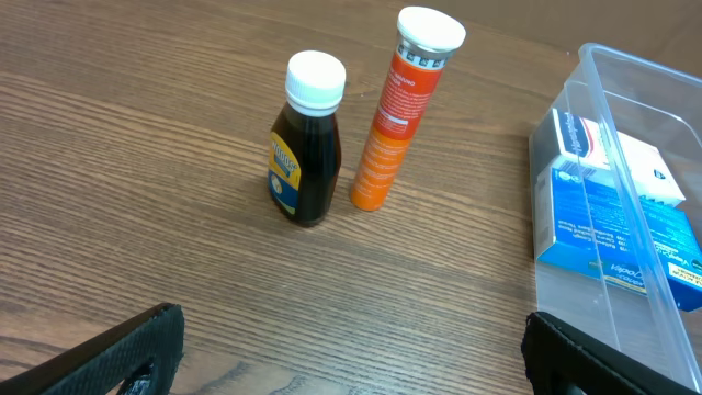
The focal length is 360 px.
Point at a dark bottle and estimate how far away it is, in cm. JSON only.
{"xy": [307, 139], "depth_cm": 19.6}
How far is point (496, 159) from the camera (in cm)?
34.3
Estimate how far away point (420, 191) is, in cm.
29.6
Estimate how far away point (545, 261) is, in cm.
26.4
